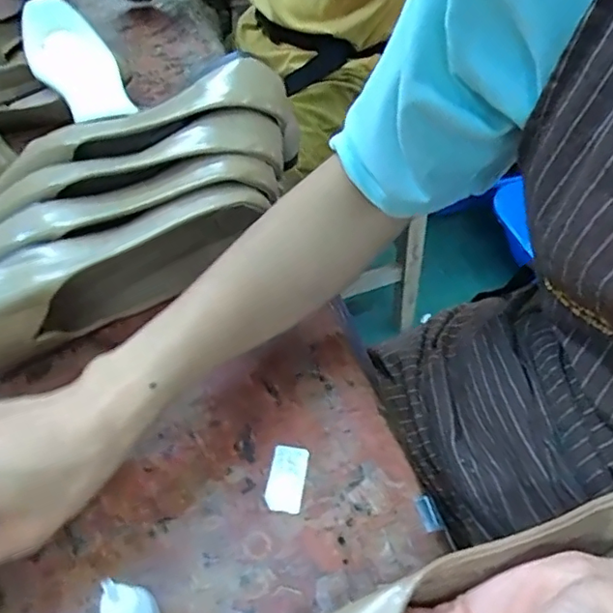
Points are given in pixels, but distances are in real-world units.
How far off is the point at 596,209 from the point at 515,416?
0.188 meters

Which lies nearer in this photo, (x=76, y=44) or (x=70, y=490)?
(x=70, y=490)

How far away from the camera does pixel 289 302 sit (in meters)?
0.346

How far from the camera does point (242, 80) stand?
1.450 ft

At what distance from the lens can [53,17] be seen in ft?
1.975

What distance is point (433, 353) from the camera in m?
0.437

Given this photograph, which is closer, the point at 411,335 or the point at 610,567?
the point at 610,567

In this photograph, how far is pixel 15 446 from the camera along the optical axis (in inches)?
10.33

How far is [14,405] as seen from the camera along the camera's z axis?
293mm

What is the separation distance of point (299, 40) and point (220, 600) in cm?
71.9

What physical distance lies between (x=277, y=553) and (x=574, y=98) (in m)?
0.261

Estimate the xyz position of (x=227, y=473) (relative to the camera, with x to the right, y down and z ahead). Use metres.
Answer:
(-0.047, 0.100, 0.335)

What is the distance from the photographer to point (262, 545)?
30.7 centimetres

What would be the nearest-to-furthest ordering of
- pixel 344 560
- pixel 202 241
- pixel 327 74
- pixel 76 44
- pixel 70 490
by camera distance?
pixel 70 490
pixel 344 560
pixel 202 241
pixel 76 44
pixel 327 74

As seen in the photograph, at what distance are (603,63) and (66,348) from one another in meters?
0.357

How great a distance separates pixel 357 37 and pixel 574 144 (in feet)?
1.962

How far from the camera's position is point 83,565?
0.299 meters

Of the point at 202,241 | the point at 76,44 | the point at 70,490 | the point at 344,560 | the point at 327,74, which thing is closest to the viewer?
the point at 70,490

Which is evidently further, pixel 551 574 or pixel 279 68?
pixel 279 68

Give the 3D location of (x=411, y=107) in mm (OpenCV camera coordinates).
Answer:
(52, -98, 276)

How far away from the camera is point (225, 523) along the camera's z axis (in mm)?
316

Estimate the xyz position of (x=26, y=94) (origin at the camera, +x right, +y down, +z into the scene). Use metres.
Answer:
(-0.322, -0.244, 0.636)

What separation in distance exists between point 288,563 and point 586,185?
0.233m
